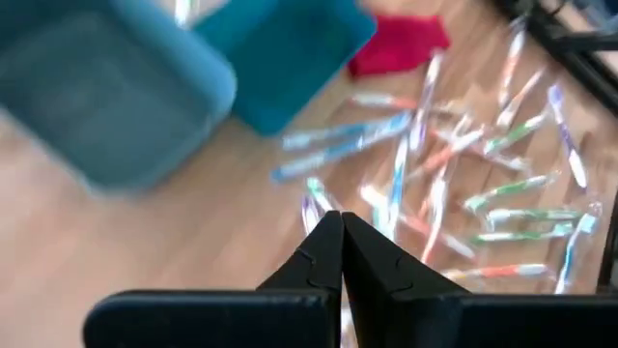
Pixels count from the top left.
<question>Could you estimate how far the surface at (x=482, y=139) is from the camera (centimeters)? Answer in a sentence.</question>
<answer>It's about 44.2 centimetres away.</answer>
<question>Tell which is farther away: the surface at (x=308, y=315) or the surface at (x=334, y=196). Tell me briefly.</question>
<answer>The surface at (x=334, y=196), by depth.</answer>
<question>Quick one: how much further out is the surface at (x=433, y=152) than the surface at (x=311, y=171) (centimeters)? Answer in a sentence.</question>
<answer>That's about 6.2 centimetres.</answer>
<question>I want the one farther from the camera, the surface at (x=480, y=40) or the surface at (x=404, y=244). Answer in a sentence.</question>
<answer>I think the surface at (x=480, y=40).</answer>
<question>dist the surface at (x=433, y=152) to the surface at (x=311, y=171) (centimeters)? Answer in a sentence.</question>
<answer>It comes to 17.4 centimetres.</answer>
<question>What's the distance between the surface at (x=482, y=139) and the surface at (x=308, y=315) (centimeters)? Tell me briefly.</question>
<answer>Somewhere around 48.0 centimetres.</answer>
